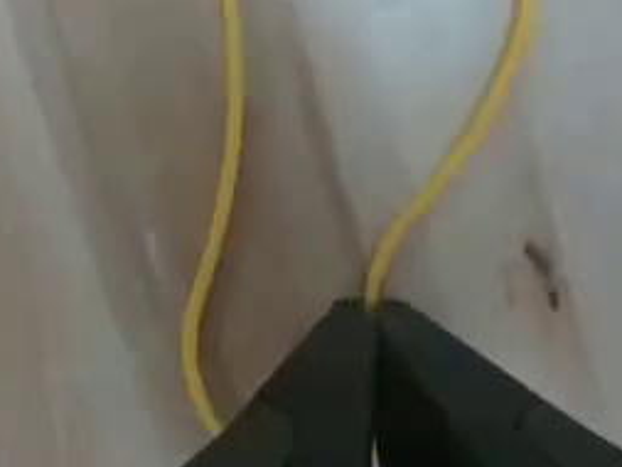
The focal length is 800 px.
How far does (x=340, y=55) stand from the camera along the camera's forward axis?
4.07 inches

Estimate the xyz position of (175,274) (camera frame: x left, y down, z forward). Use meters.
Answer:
(0.018, 0.005, 0.106)

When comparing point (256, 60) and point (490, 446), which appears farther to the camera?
point (256, 60)

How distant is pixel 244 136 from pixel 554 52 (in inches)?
1.68

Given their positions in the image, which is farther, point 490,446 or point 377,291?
point 377,291

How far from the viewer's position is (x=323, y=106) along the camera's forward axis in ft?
0.34

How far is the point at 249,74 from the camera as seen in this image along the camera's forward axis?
103 mm

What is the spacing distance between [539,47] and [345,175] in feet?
0.10

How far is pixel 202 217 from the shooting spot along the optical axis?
105mm

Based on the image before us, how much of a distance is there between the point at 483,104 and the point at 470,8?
0.042ft

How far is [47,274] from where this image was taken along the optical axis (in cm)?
10.4

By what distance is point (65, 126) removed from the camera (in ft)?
0.33

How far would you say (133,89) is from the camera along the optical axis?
0.10 m

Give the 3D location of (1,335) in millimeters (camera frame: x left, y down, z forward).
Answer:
(41, 13, 105)

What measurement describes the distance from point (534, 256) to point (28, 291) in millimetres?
68

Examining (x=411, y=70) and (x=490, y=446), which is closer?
(x=490, y=446)

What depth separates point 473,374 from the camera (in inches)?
3.23

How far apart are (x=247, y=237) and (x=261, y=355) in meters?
0.02

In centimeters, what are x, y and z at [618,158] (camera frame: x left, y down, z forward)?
(-4.2, -1.0, 10.9)

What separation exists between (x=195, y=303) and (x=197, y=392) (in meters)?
0.01

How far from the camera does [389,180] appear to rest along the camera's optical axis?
0.351ft
